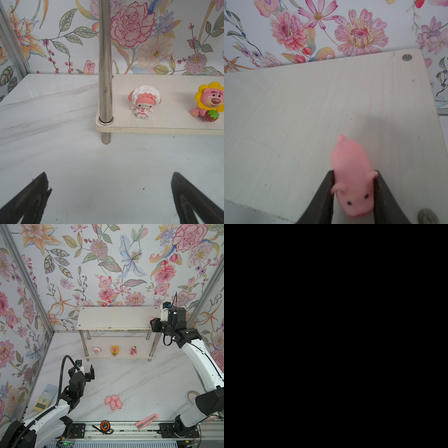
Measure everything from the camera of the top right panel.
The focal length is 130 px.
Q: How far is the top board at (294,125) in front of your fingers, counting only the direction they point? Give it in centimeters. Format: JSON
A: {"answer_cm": 6.4}
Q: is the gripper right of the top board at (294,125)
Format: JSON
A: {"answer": true}
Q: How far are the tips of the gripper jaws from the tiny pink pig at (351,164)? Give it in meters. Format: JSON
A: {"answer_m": 0.016}
